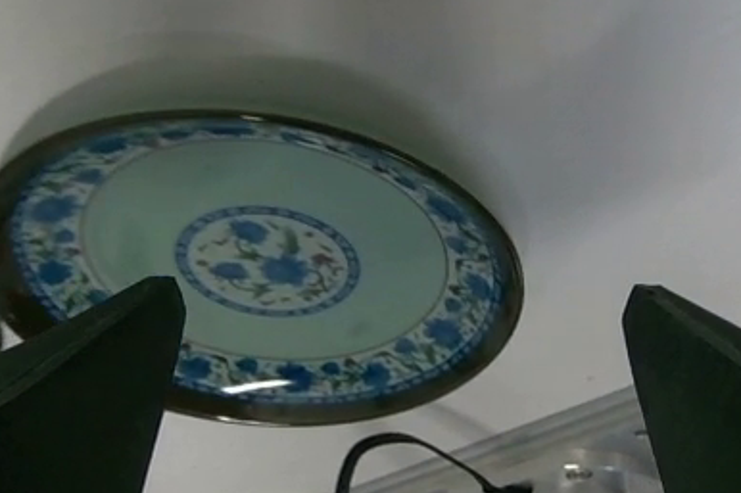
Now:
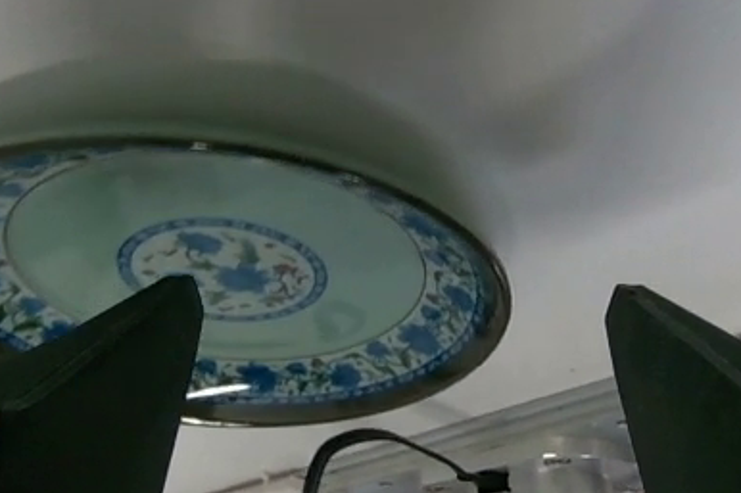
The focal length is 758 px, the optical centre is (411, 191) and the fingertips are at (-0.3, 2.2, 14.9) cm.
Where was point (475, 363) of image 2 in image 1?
[494, 352]
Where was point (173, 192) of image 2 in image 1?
[227, 178]
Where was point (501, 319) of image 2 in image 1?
[516, 302]
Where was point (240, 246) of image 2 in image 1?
[283, 235]
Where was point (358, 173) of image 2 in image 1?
[387, 148]
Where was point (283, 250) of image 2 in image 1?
[320, 239]
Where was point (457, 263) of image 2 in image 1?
[476, 248]
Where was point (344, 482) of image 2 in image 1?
out of view
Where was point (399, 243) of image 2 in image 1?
[423, 231]
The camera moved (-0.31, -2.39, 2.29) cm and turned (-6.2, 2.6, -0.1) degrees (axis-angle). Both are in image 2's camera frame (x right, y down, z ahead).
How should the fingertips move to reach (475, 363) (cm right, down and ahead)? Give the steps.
In image 1: (494, 352)
Lens distortion: small
Without the rotation = (494, 352) rotated by (6.2, -2.6, 0.1) degrees = (458, 268)
Parallax in y = 268 - 363 = -95 px
Pixels from centre = 268 - 191 = 77 px
Depth = (focal length × move down - pixels from centre × move ahead) / parallax = (758 × (-2.39) - 77 × 2.29) / (-95) = (-1811.62 - 176.33) / (-95) = -1987.95 / (-95) = 20.9 cm
Right of the camera = (x - centre x) × depth / focal length = (475 - 411) × 20.9 / 758 = 1.8 cm
Down from the camera = (y - centre y) × depth / focal length = (363 - 191) × 20.9 / 758 = 4.7 cm
Offset = (right, down, depth) - fingertips = (1.8, 4.7, 20.9) - (-0.3, 2.2, 14.9) = (2.1, 2.5, 6.0) cm
Between the fingers? no
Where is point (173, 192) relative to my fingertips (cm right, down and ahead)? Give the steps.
In image 1: (227, 178)
Lens distortion: small
Without the rotation = (227, 178) rotated by (6.2, -2.6, 0.1) degrees = (189, 94)
Parallax in y = 94 - 192 = -98 px
Pixels from centre = 94 - 191 = -97 px
Depth = (focal length × move down - pixels from centre × move ahead) / parallax = (758 × (-2.39) - (-97) × 2.29) / (-98) = (-1811.62 - (-222.13)) / (-98) = -1589.49 / (-98) = 16.2 cm
Right of the camera = (x - centre x) × depth / focal length = (173 - 411) × 16.2 / 758 = -5.1 cm
Down from the camera = (y - centre y) × depth / focal length = (192 - 191) × 16.2 / 758 = 0.0 cm
Offset = (right, down, depth) - fingertips = (-5.1, 0.0, 16.2) - (-0.3, 2.2, 14.9) = (-4.8, -2.2, 1.3) cm
Between the fingers? no
